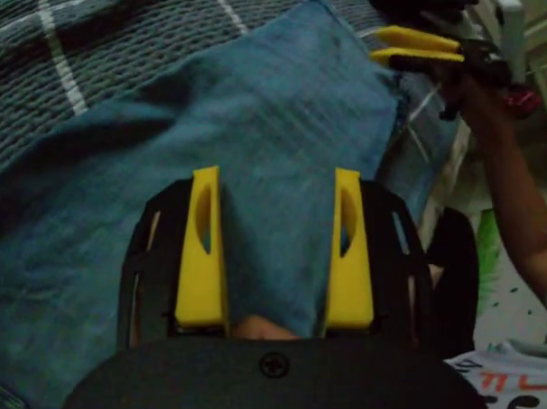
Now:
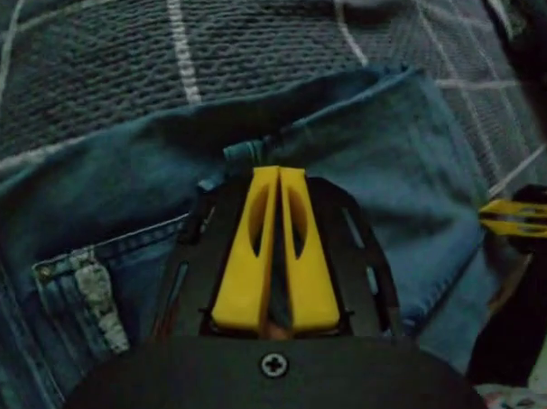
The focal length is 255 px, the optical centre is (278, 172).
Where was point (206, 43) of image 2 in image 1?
out of view
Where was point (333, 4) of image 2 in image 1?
[48, 36]
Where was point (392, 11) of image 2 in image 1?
out of view
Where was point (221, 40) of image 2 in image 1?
out of view
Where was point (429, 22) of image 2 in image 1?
out of view
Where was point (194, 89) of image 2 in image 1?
out of view
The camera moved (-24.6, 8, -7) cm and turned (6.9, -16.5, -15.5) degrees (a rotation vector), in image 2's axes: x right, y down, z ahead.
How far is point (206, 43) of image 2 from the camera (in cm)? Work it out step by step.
In image 1: out of view, so can't triangulate
Estimated depth: about 27.2 cm
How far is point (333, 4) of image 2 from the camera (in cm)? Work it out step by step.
In image 1: (48, 36)
Lens distortion: too large to triangulate
Estimated depth: about 35.7 cm
